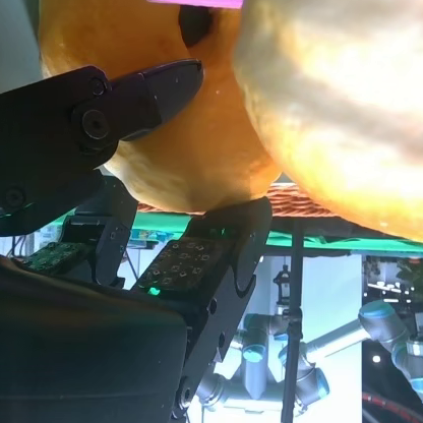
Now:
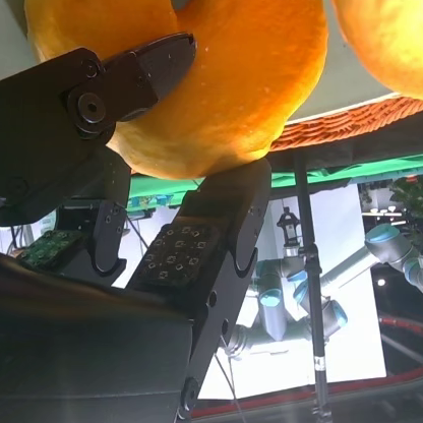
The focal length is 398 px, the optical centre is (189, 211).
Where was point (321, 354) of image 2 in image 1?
[289, 422]
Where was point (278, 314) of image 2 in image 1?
[259, 371]
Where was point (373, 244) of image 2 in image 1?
[366, 319]
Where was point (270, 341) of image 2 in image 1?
[248, 397]
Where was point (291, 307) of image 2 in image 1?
[274, 367]
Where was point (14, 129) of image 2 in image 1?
on the gripper
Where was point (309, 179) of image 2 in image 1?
[306, 244]
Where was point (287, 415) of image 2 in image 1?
out of view
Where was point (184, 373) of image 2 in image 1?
on the gripper
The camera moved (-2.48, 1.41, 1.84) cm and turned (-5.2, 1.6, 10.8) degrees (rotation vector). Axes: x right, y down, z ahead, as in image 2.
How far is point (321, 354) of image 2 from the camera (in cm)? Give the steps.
In image 1: (289, 422)
Lens distortion: small
Corrected for the turn = (289, 422) rotated by (5.2, -1.6, -10.8) degrees = (306, 357)
Disparity in x = 306 - 321 = -15 px
Pixels from centre = 306 - 189 = 117 px
Depth = (focal length * move right - pixels from centre * move ahead) / disparity = (398 * (-2.48) - 117 * 1.84) / (-15) = (-987.04 - 215.28) / (-15) = -1202.32 / (-15) = 80.2 cm
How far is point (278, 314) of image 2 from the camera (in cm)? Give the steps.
In image 1: (259, 371)
Lens distortion: small
Corrected for the turn = (259, 371) rotated by (5.2, -1.6, -10.8) degrees = (270, 316)
Disparity in x = 270 - 278 = -8 px, too small to triangulate
Depth by eye ≈ 155.7 cm
